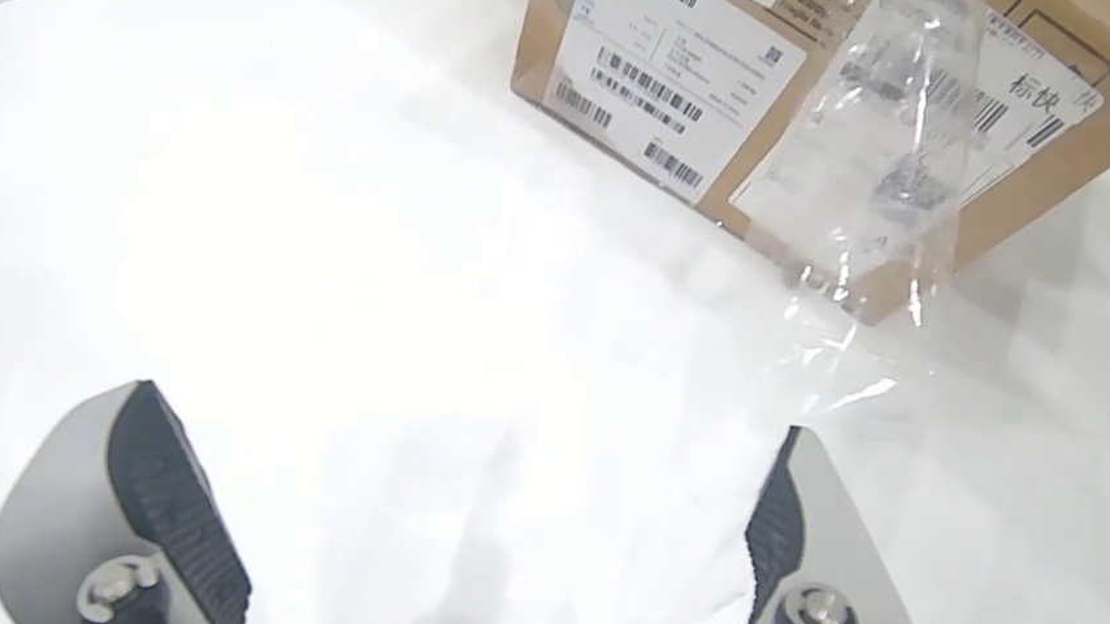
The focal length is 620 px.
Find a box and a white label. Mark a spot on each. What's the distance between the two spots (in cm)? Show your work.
Box: pixel (684, 18), depth: about 25.8 cm
White label: pixel (666, 72), depth: about 28.2 cm
Difference in the image plane: about 1.1 cm
Depth difference = 28.2 - 25.8 = 2.4 cm
Straight-line distance = sqrt(difference in the image plane^2 + depth difference^2) = sqrt(1.1^2 + 2.4^2) = 2.6 cm
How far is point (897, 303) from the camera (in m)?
0.30
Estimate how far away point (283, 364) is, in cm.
26.6
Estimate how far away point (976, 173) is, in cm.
23.4
